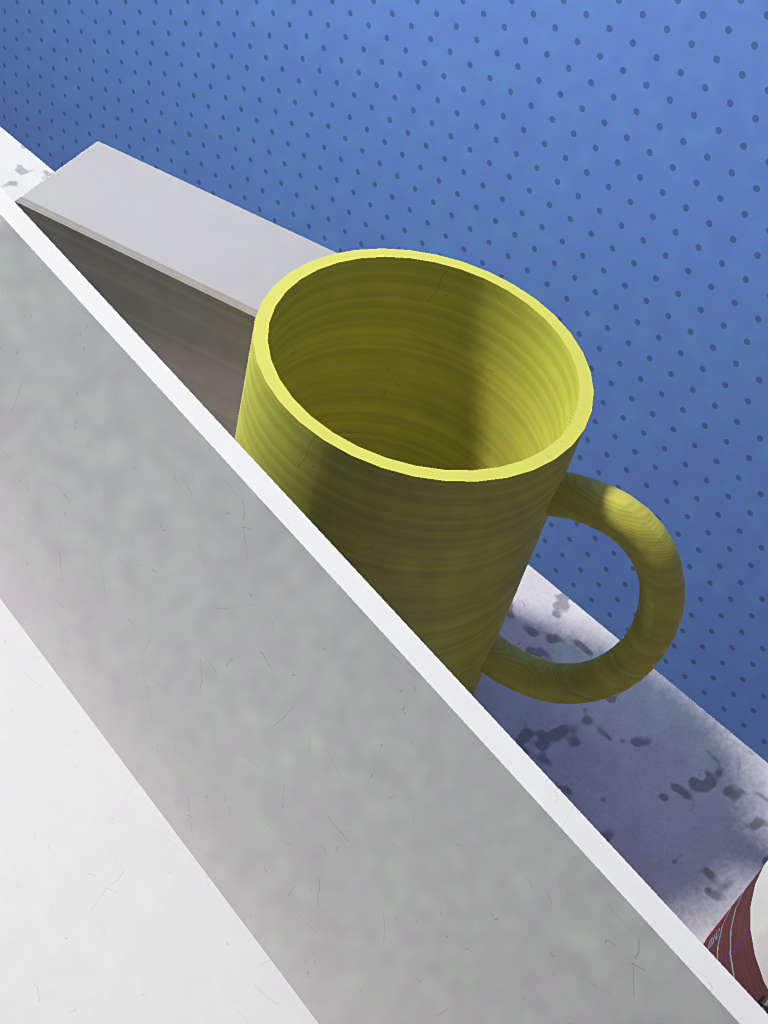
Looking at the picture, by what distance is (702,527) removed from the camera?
51.9cm

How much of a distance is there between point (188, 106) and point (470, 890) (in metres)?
0.475

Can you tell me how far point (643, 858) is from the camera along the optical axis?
341 millimetres

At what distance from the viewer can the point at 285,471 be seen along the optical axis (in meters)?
0.283

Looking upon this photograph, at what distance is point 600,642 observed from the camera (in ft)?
1.266

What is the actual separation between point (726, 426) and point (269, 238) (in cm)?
19.3

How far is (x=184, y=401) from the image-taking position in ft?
0.798

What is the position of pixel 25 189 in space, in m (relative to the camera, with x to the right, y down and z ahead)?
(-0.122, -0.109, 0.473)

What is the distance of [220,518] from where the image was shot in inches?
9.62

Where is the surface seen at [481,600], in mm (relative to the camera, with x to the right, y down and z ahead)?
(21, 19, 305)

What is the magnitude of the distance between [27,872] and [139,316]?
15.1cm

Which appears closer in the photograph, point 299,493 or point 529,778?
point 529,778

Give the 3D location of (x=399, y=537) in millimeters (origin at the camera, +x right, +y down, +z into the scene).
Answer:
(3, 5, 281)

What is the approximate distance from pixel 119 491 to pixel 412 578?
63 mm

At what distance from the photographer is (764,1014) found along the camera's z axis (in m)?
0.185

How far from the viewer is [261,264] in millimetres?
373

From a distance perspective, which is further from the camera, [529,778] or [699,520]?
[699,520]

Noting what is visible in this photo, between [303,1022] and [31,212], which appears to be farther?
[31,212]

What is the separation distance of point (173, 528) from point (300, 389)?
0.272ft

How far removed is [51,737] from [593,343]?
27.1 cm

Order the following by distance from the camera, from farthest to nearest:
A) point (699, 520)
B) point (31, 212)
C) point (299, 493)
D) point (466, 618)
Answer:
point (699, 520), point (31, 212), point (466, 618), point (299, 493)

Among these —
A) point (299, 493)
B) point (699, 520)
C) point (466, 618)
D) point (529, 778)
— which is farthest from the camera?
point (699, 520)

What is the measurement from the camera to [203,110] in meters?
0.615
